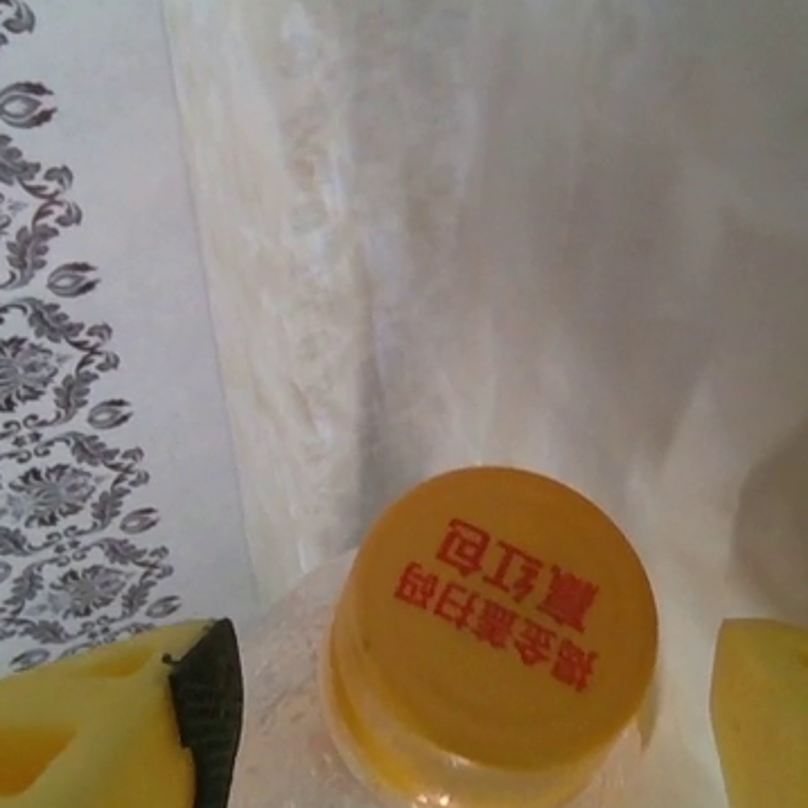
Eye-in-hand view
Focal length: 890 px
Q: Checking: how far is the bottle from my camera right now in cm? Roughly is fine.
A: 8 centimeters
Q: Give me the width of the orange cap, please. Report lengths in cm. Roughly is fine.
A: 3 centimeters
